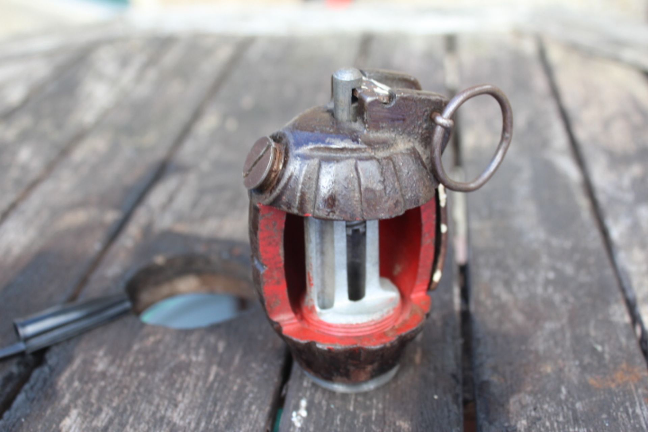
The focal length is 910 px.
Give me the depth of the grenade pull ring.
Answer:
That's 267 mm.
Grasp planning: width of the grenade pull ring?
Answer:
Best guess: 33 mm.
